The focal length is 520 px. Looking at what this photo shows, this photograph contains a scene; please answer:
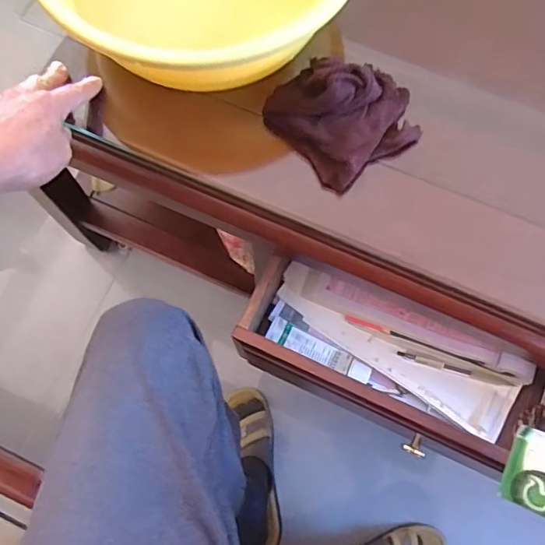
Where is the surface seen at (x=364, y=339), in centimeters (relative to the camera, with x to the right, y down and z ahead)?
(11.2, 8.2, 63.5)

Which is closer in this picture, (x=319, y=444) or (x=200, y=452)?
(x=200, y=452)

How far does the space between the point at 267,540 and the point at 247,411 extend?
203 mm

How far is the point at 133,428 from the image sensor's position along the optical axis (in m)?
0.442

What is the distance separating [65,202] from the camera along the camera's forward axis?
82.1cm

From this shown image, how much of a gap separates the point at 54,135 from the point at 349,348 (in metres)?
0.398

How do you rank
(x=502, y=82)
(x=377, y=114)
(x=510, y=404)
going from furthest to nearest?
(x=502, y=82) > (x=510, y=404) > (x=377, y=114)

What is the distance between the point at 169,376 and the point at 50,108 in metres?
0.252

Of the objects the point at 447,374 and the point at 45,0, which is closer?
the point at 45,0

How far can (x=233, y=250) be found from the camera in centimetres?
78.0

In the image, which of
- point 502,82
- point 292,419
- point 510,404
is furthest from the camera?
point 292,419

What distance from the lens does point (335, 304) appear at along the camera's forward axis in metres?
0.642

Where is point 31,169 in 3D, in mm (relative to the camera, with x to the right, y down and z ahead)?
(-180, -77, 390)

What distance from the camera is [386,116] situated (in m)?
0.471

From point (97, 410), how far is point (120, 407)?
0.019 m

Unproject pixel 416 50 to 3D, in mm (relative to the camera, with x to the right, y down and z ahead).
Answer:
(216, -331, 783)

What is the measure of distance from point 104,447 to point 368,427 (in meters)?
0.906

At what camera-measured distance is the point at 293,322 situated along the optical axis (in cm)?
64.6

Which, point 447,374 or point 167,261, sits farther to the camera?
point 167,261

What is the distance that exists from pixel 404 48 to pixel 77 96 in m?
0.528

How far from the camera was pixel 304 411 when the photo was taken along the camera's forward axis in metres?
1.217

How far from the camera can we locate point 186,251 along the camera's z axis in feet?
3.353

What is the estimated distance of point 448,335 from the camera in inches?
24.21
